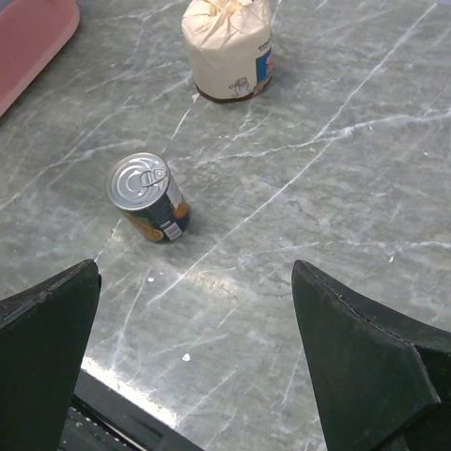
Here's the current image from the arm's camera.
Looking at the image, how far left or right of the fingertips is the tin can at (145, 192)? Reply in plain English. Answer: Around 2.5 inches to the left.
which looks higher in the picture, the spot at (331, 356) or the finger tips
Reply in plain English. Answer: In the picture, the finger tips appear higher than the spot at (331, 356).
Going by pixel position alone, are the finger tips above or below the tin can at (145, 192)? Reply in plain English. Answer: In the shot, the finger tips are below the tin can at (145, 192).
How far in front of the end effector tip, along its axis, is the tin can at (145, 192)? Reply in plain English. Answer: Something like 7.9 inches.
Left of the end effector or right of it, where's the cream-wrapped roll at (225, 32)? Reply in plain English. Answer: Pretty sure it's right.
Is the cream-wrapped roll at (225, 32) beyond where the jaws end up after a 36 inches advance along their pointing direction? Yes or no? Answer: no
